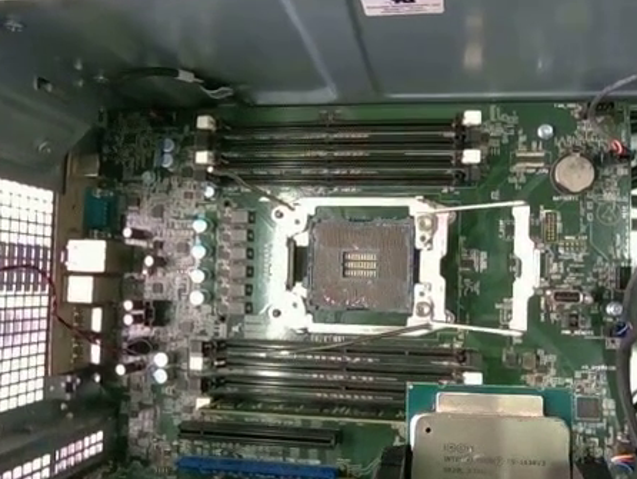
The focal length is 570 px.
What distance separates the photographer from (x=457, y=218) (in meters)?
0.292

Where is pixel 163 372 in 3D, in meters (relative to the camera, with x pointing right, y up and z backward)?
(-0.085, -0.073, -0.316)

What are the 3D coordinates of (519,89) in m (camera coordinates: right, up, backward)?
(0.100, 0.075, -0.278)

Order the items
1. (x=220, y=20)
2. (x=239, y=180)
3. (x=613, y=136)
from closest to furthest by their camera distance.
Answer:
(x=220, y=20)
(x=613, y=136)
(x=239, y=180)

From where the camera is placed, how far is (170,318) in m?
0.326

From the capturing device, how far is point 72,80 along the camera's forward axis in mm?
274

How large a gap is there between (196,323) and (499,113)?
0.200 m

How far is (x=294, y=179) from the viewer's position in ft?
1.025

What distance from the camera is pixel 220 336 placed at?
1.039ft

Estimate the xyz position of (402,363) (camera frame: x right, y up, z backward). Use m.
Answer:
(0.044, -0.065, -0.292)

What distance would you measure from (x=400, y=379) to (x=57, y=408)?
0.185 m

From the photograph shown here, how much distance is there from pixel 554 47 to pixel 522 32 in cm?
2.1

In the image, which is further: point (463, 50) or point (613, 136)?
point (613, 136)

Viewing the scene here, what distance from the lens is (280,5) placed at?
0.207 meters

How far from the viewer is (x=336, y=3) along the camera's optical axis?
8.01 inches

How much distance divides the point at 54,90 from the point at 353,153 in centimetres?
14.6

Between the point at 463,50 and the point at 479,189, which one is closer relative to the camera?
the point at 463,50

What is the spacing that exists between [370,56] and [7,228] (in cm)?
18.7

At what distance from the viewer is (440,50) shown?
0.240 meters

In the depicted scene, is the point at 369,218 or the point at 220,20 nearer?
the point at 220,20

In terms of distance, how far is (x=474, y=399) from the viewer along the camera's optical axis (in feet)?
0.503

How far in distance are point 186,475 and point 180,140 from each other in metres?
0.181

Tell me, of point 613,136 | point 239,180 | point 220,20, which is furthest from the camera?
point 239,180
